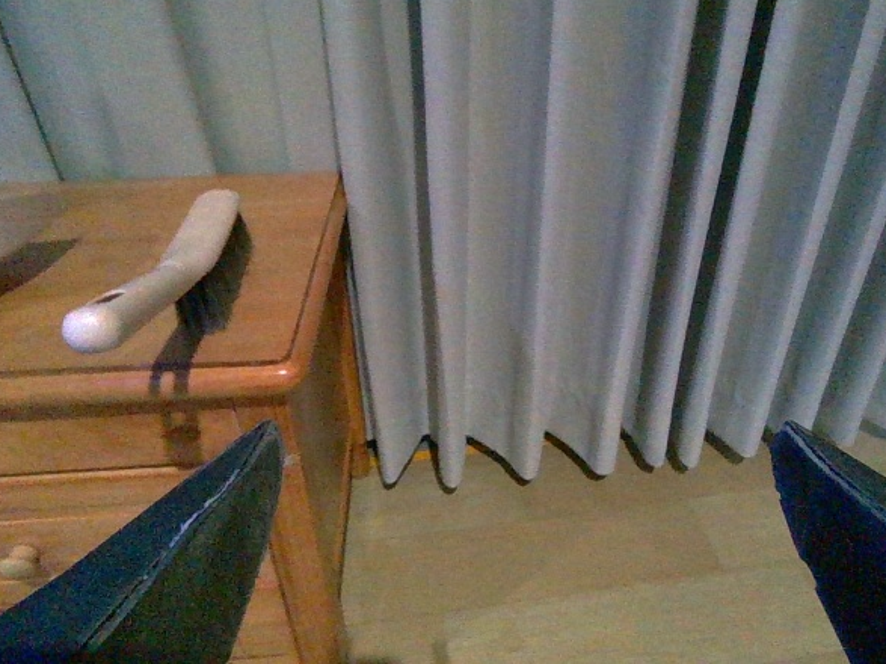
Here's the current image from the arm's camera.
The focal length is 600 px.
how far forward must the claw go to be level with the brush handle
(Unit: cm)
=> Measured along the approach axis, the fingertips are short of the brush handle by 15.4 centimetres.
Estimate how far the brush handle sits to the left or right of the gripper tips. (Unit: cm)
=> The arm's lateral step to align the jaws with the brush handle is 17.8 centimetres to the left.
